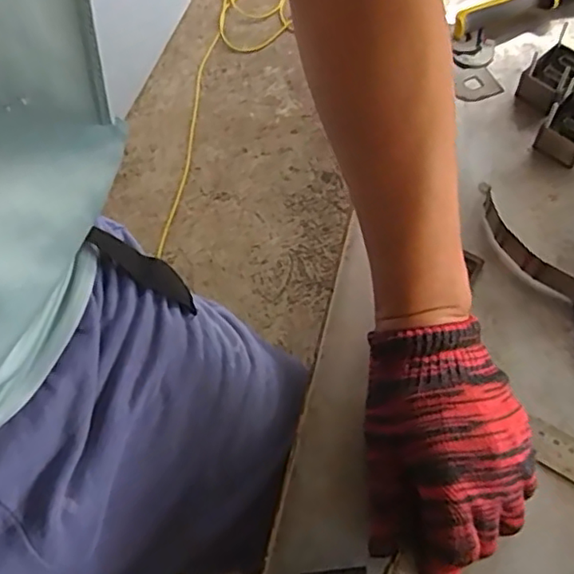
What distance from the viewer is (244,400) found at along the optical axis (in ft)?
1.452

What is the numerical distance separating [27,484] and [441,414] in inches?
9.27

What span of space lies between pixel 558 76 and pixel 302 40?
0.285 meters

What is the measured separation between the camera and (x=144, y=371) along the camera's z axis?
405mm

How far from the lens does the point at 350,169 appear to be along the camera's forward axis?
1.208ft

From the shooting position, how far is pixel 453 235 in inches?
14.62

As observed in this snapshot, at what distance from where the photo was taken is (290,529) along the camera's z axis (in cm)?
41.0

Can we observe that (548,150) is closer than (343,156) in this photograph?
No

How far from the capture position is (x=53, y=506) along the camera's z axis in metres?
0.368

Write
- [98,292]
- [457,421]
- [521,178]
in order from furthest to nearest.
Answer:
[521,178] > [98,292] > [457,421]

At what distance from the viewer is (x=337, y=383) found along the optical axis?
44.3 centimetres

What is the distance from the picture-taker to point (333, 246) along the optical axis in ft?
4.498

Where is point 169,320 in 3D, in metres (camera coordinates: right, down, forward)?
(-0.080, 0.021, 0.432)

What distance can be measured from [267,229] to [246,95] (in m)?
0.427

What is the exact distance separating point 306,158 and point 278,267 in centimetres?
30.7

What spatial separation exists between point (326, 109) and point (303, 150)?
1157 millimetres

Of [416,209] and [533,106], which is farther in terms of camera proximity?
[533,106]

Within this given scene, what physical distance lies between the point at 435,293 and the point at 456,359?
4.0 cm

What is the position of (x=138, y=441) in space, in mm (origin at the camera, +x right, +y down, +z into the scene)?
(-92, 94, 398)

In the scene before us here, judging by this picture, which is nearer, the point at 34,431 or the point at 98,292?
the point at 34,431

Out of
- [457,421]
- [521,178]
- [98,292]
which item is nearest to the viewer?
[457,421]

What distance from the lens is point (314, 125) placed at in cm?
151.7

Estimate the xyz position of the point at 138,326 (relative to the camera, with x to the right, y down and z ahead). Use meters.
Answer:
(-0.098, 0.025, 0.416)
